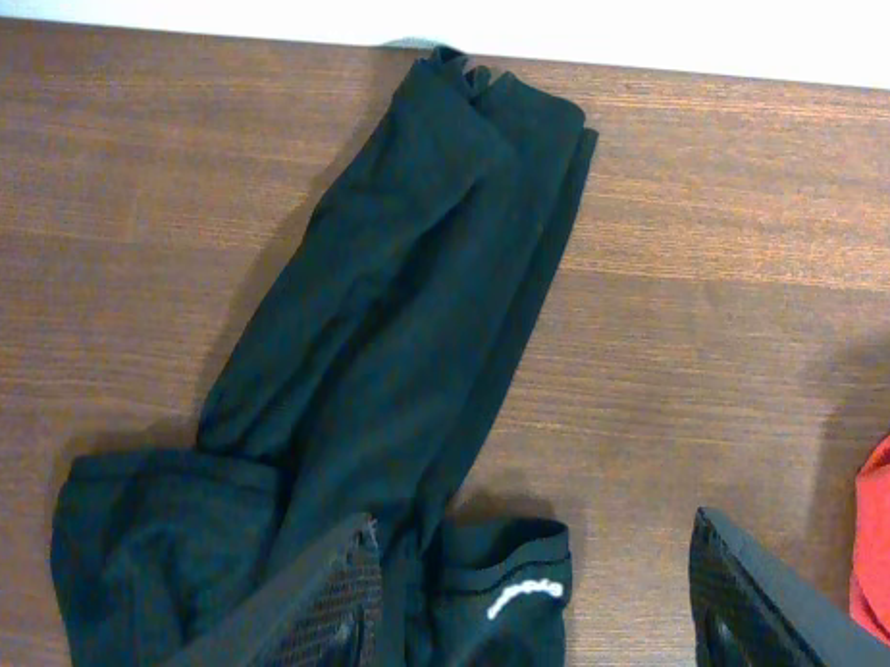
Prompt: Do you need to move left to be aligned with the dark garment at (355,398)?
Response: Yep

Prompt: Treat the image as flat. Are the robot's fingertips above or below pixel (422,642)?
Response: Above

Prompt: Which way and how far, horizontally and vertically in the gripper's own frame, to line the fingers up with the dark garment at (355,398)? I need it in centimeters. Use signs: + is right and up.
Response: [-10.6, -12.7]

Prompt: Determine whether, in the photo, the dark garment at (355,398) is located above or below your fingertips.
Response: Above

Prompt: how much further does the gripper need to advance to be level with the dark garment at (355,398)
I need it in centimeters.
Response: 23.4

